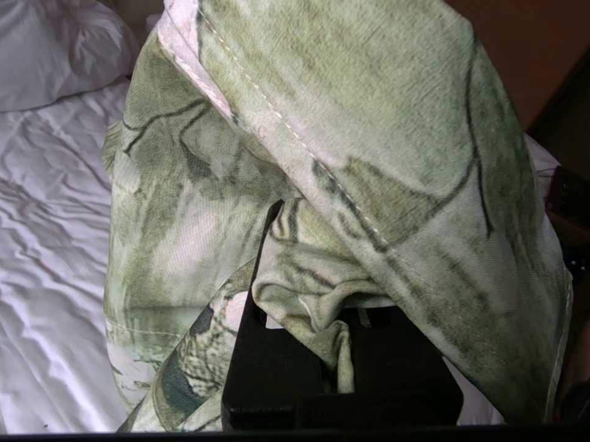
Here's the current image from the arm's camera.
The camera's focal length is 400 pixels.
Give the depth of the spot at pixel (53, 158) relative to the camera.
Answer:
From the lens, the spot at pixel (53, 158) is about 0.714 m away.
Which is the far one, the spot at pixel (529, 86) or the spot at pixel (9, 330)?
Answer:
Of the spot at pixel (529, 86) and the spot at pixel (9, 330), the one sitting further away is the spot at pixel (529, 86).
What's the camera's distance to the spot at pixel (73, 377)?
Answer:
From the lens, the spot at pixel (73, 377) is about 0.424 m away.
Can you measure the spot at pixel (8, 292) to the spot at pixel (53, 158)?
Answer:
The distance separating the spot at pixel (8, 292) and the spot at pixel (53, 158) is roughly 0.329 m.
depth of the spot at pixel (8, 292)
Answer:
The depth of the spot at pixel (8, 292) is 0.475 m.
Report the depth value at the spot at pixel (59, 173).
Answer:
From the lens, the spot at pixel (59, 173) is about 0.689 m away.
